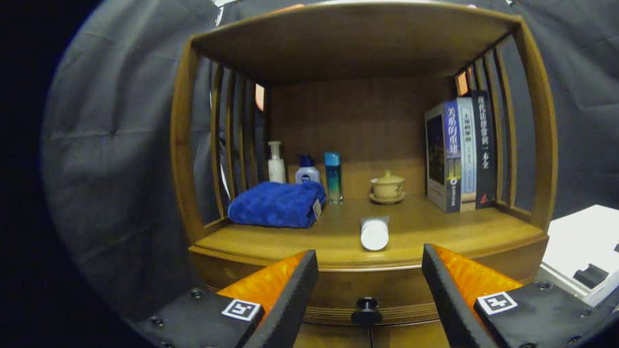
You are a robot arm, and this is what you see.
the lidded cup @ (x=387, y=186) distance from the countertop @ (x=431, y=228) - 0.197 meters
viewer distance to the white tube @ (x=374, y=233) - 0.289 meters
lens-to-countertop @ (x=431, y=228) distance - 0.330 meters
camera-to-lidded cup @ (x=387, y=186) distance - 0.512 meters
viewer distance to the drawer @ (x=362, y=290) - 0.255 meters
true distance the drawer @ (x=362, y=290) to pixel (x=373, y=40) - 0.472 meters
